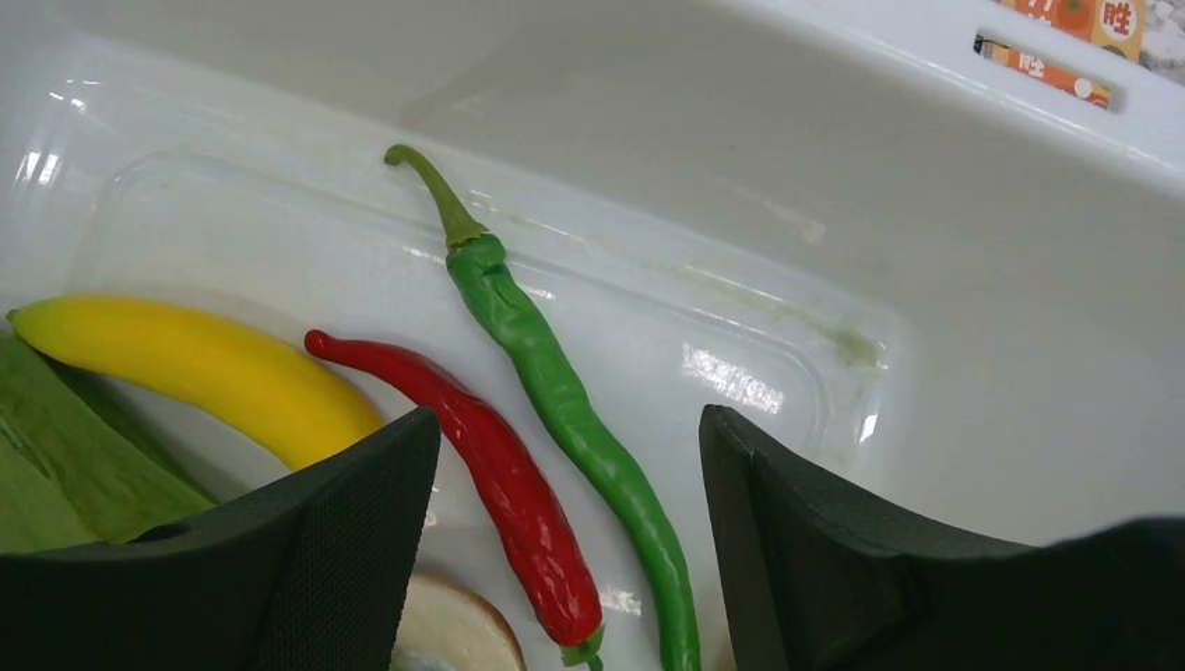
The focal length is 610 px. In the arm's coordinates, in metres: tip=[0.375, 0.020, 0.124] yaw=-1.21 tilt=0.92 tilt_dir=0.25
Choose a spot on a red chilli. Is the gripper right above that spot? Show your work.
Red chilli: at (516, 492)
Going straight down, the gripper lands at: (544, 399)
Error right in the image ≈ -0.011 m
Error up in the image ≈ -0.034 m
Image right, in the arm's axes = (cos(yaw), sin(yaw)) = (cos(-1.21), sin(-1.21)) = (0.353, -0.936)
Image up, in the arm's axes = (-sin(yaw), cos(yaw)) = (0.936, 0.353)
Move = error right * image right + error up * image up = -0.011 * (0.353, -0.936) + (-0.034) * (0.936, 0.353) = (-0.036, -0.002) m
Target = tip + move = (0.375, 0.020) + (-0.036, -0.002) = (0.339, 0.018) m
Distance to move = sqrt((-0.036)^2 + (-0.002)^2) = 0.036 m
Lined up (within 0.02 m)? 0.036 >= 0.02, so no
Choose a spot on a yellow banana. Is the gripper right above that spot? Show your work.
Yellow banana: at (154, 343)
Going straight down, the gripper lands at: (544, 399)
Error right in the image ≈ -0.135 m
Error up in the image ≈ 0.021 m
Image right, in the arm's axes = (cos(yaw), sin(yaw)) = (cos(-1.21), sin(-1.21)) = (0.353, -0.936)
Image up, in the arm's axes = (-sin(yaw), cos(yaw)) = (0.936, 0.353)
Move = error right * image right + error up * image up = -0.135 * (0.353, -0.936) + 0.021 * (0.936, 0.353) = (-0.028, 0.134) m
Target = tip + move = (0.375, 0.020) + (-0.028, 0.134) = (0.347, 0.154) m
Distance to move = sqrt((-0.028)^2 + 0.134^2) = 0.137 m
Lined up (within 0.02 m)? 0.137 >= 0.02, so no
